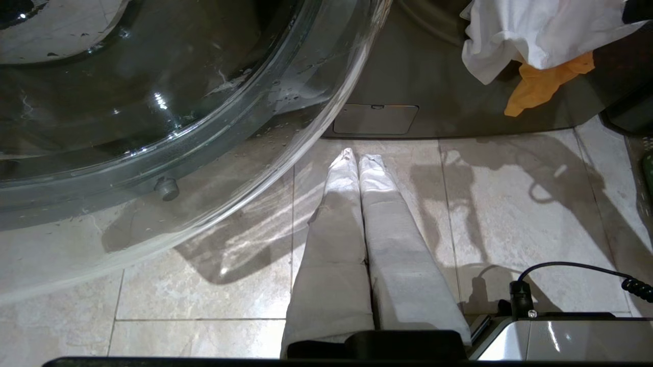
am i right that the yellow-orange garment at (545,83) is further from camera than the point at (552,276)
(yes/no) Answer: No.
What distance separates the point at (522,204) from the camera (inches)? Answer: Maybe 28.4 in.
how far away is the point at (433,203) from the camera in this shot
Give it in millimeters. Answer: I'd say 721 mm.
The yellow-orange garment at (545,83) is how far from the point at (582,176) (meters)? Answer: About 0.365 m, straight-line.
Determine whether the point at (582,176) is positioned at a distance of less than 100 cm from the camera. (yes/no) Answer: Yes.
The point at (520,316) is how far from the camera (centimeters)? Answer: About 41.9 cm from the camera.
